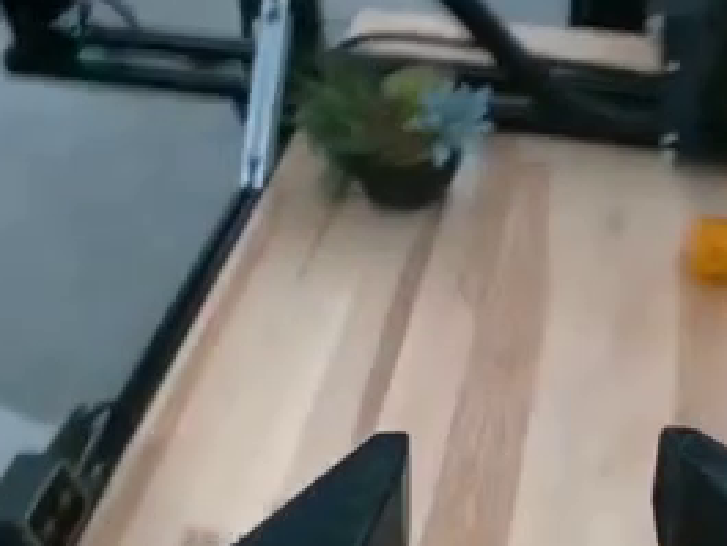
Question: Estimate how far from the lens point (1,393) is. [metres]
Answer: approx. 1.638 m

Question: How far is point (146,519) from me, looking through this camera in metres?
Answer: approx. 0.507 m

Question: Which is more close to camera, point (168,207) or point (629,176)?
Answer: point (629,176)

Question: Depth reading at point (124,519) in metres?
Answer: approx. 0.507 m

